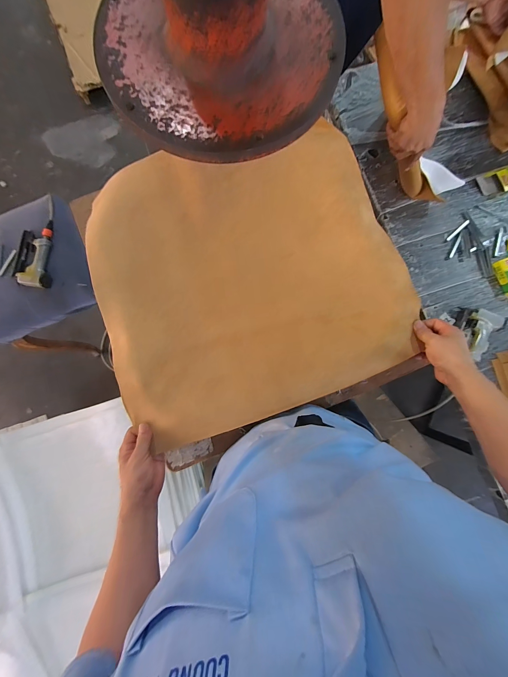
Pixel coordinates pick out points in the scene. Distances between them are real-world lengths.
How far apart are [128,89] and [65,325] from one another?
6.526 feet

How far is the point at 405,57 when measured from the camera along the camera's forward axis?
46.1 cm

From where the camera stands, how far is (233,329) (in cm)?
53.4

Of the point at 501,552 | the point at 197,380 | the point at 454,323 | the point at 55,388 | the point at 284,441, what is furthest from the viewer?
the point at 55,388

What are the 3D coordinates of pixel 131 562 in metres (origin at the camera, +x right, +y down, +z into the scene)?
(-0.189, 0.347, 0.414)

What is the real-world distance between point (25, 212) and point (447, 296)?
1530 millimetres

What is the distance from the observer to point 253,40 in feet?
0.475

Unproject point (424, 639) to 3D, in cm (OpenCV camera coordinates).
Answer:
(9.1, 16.1, 14.3)

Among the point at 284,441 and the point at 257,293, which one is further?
the point at 257,293

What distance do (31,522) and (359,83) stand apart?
6.396ft

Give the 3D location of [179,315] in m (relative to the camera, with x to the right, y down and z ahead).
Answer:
(-0.148, -0.045, 0.532)

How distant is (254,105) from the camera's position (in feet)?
0.504

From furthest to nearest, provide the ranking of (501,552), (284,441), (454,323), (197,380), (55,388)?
(55,388) → (454,323) → (197,380) → (284,441) → (501,552)

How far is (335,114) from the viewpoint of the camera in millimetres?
985

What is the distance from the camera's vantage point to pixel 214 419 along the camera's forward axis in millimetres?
509

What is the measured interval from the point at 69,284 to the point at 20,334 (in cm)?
27.0

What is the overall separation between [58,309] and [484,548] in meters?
1.179

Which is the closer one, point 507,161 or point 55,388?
point 507,161

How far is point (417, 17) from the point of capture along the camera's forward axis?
1.375 feet

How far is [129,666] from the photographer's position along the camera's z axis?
0.187m

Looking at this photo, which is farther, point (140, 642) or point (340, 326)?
point (340, 326)

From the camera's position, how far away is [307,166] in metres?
0.547

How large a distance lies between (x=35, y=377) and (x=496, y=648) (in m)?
2.032
